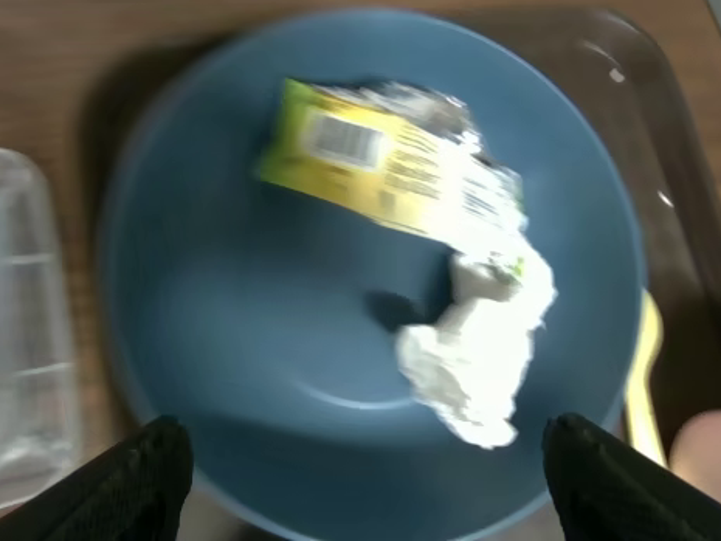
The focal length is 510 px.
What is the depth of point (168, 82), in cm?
23.1
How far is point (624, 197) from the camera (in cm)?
20.5
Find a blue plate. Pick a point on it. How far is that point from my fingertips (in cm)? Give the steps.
Where the fingertips would meet: pixel (358, 441), depth: about 9.5 cm
Blue plate: pixel (261, 286), depth: about 21.8 cm
Ahead = object depth - fingertip depth = 21.8 - 9.5 = 12.3 cm
Right of the fingertips: about -4.3 cm
Down from the fingertips: about -2.4 cm
Distance = sqrt(ahead^2 + right^2 + down^2) = sqrt(12.3^2 + (-4.3)^2 + (-2.4)^2) = 13.2 cm
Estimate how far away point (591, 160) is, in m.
0.210
